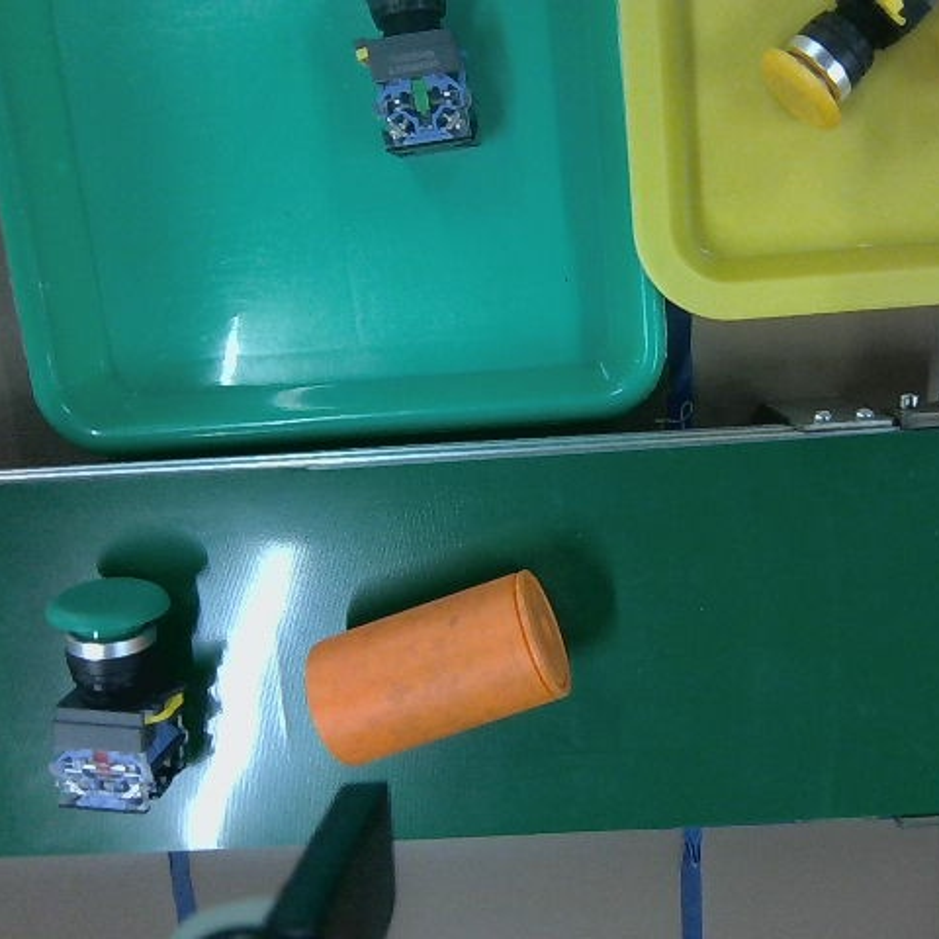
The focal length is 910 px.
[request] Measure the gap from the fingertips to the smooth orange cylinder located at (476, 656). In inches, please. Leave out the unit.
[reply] 6.0
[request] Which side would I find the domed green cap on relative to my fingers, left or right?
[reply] left
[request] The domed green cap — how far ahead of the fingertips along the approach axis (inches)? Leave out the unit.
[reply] 6.2
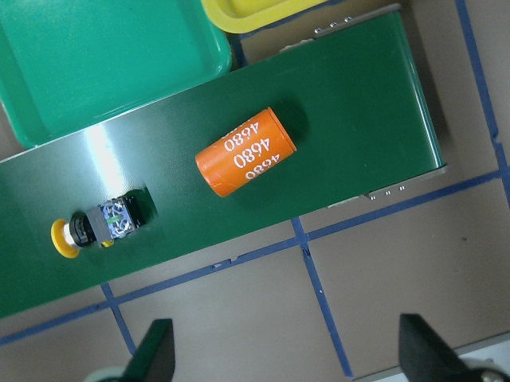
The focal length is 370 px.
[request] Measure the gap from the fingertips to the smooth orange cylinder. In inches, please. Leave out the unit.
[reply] 7.2
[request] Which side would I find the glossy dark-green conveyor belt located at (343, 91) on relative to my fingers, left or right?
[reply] right
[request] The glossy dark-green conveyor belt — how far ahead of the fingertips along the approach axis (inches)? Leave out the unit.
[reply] 7.6
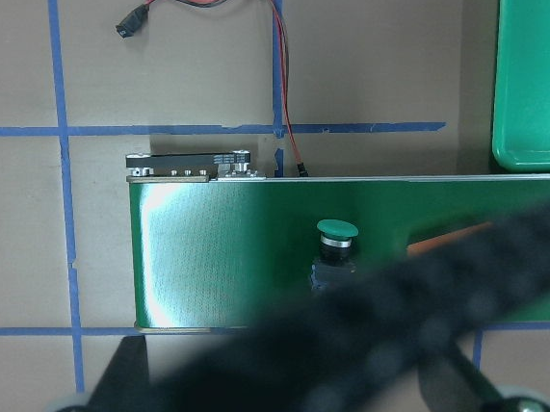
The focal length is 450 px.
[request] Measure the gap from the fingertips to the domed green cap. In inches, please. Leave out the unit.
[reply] 10.7
